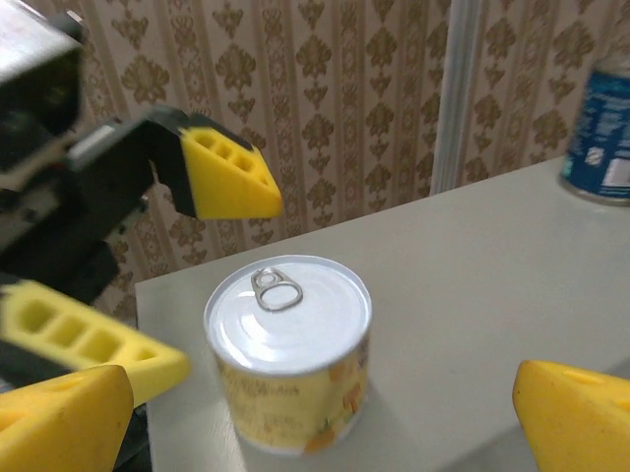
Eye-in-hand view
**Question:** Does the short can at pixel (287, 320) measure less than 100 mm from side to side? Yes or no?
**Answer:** yes

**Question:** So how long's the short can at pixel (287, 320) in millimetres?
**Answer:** 94

